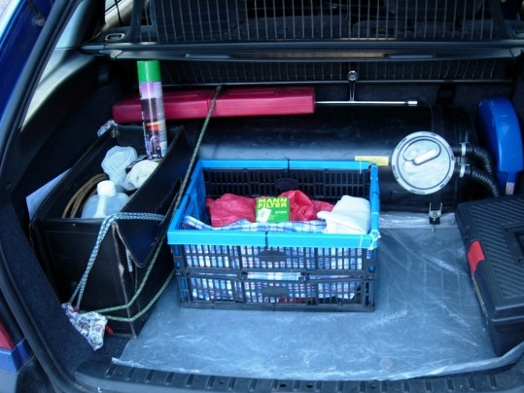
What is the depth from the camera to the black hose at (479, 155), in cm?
187.0
